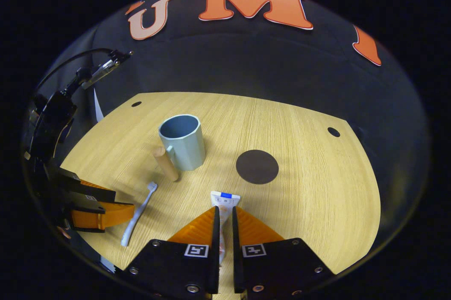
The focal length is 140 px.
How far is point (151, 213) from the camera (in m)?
0.193
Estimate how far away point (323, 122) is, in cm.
37.8
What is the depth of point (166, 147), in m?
0.208
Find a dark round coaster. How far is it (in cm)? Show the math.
Pixel: (257, 166)
Endpoints: (235, 162), (278, 171)
Size in the image = sqrt((278 - 235)^2 + (171 - 162)^2) = 44 px
Real size: about 8.9 cm
Distance from the camera = focal length * real size / size in the image = 140 * 8.9 / 44 = 28.3 cm
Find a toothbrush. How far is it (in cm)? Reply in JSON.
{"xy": [152, 186], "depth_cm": 22.7}
